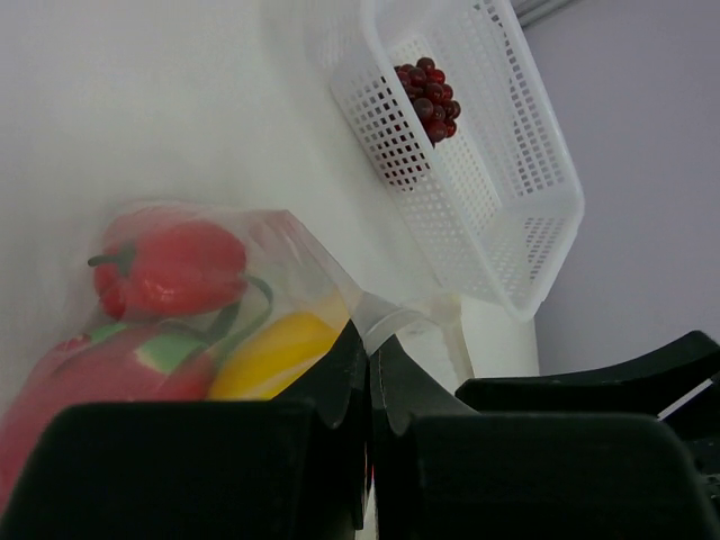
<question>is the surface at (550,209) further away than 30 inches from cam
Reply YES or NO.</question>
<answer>NO</answer>
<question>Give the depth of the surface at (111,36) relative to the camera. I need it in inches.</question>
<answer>12.4 inches</answer>
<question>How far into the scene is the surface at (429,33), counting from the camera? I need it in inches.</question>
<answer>21.5 inches</answer>
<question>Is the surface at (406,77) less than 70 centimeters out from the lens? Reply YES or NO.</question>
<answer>YES</answer>
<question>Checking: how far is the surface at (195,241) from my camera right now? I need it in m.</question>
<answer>0.276 meters</answer>
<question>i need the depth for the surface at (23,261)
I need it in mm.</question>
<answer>268 millimeters</answer>
